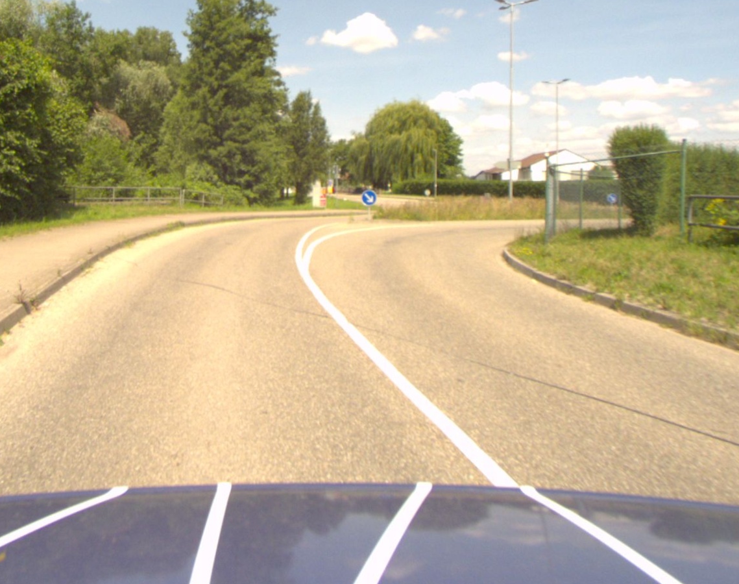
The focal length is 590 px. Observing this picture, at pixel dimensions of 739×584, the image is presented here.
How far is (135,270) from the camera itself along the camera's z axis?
34.5 feet

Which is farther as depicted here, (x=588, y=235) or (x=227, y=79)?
(x=227, y=79)

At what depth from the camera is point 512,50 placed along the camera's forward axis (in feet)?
95.1

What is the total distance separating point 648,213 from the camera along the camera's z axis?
1461 centimetres

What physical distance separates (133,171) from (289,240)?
21.2m

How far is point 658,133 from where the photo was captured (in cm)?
1443

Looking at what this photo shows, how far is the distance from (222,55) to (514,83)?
18.5 m

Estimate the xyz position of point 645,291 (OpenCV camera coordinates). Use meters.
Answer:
(3.52, -0.10, 9.22)

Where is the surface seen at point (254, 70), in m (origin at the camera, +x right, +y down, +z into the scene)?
(-7.54, -14.30, 36.43)

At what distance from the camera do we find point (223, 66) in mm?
34231

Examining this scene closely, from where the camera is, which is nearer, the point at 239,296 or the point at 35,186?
the point at 239,296

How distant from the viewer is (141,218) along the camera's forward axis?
22.0 m

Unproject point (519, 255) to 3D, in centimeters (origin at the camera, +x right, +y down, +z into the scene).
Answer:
(281, -81, 1312)

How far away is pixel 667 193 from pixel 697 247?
517 centimetres

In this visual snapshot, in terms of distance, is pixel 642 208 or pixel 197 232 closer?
pixel 642 208

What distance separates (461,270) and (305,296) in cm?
427

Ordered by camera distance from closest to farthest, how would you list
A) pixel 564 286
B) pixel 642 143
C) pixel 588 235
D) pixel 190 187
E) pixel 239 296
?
pixel 239 296 → pixel 564 286 → pixel 642 143 → pixel 588 235 → pixel 190 187

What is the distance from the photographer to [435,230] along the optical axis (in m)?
21.6

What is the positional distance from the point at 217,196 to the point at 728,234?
26874mm

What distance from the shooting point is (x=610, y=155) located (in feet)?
48.3

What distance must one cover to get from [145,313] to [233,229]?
12.3 metres

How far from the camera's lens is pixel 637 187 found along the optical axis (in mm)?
14581

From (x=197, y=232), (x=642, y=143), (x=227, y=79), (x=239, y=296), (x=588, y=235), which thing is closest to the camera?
(x=239, y=296)
